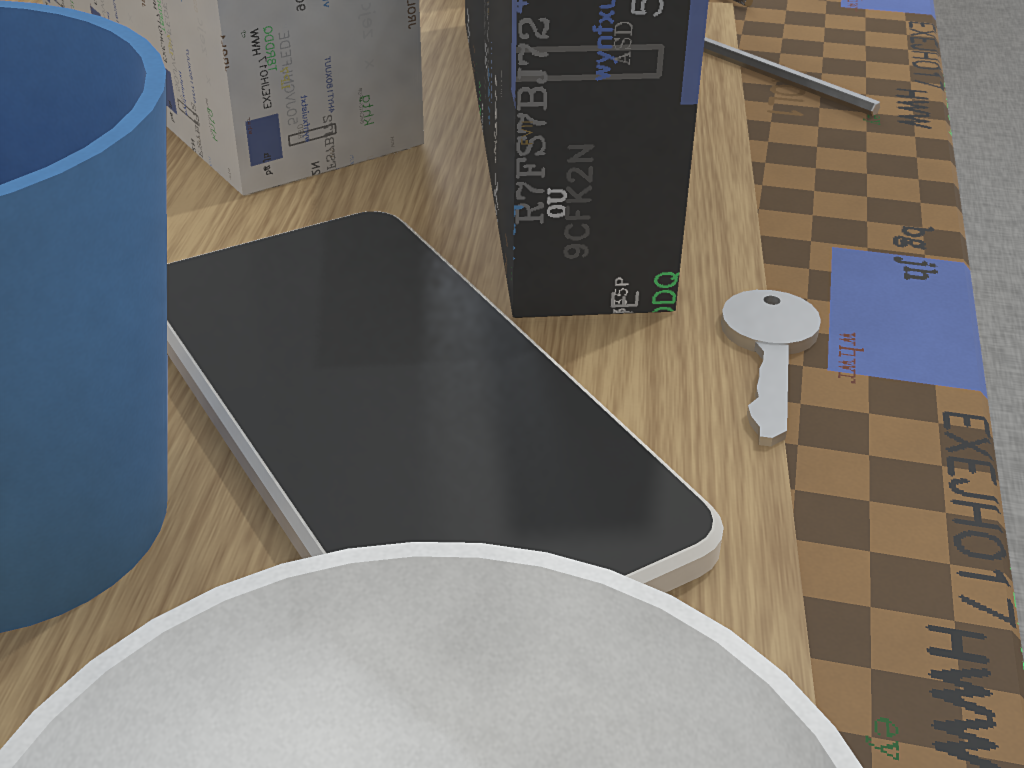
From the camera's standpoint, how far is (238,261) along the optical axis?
0.295 meters

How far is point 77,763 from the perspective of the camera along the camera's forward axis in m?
0.158

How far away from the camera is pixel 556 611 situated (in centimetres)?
17.8

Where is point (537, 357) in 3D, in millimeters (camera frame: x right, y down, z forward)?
(5, -6, 265)

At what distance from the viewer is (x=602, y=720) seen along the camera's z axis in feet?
0.580

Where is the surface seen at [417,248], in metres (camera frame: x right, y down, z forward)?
(-0.023, -0.033, 0.301)

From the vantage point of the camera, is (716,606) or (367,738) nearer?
(367,738)

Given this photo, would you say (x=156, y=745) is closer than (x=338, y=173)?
Yes

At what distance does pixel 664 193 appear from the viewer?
0.275 meters

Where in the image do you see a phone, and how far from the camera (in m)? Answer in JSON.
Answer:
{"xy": [416, 408], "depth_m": 0.250}

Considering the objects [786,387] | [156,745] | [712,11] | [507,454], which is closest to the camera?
[156,745]

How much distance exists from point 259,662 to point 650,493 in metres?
0.085

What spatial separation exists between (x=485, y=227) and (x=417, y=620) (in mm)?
164

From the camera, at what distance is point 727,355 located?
0.921 feet

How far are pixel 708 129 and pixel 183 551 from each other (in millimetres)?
219

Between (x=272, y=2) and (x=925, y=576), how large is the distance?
0.209 metres

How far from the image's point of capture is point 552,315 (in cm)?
29.2

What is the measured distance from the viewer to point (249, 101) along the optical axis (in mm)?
325
